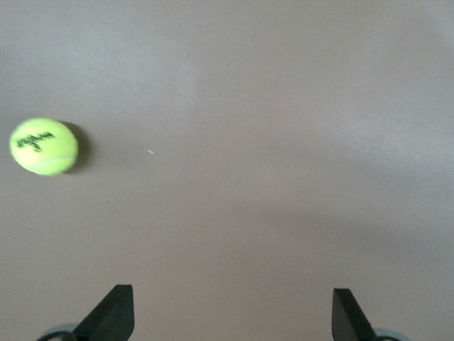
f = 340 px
Along the approach vector, what's the offset from the TCP to the tennis ball (cm)? Roughly is fine.
23

With respect to the gripper, is the tennis ball located on the left or on the right?
left

I'd like to know the vertical offset, gripper frame, from my fingers' line to the tennis ball. (Unit: cm) Roughly is fine.
8 up

